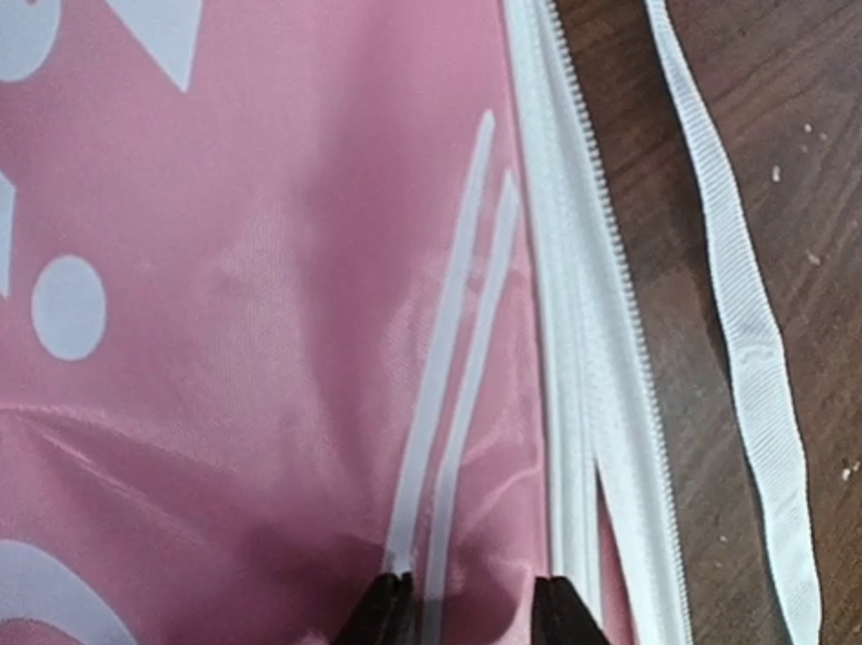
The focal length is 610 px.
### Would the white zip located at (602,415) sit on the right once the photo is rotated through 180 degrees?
no

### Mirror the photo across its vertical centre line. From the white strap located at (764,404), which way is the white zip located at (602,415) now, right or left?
right

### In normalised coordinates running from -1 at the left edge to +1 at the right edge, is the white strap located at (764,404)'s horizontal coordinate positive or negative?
positive

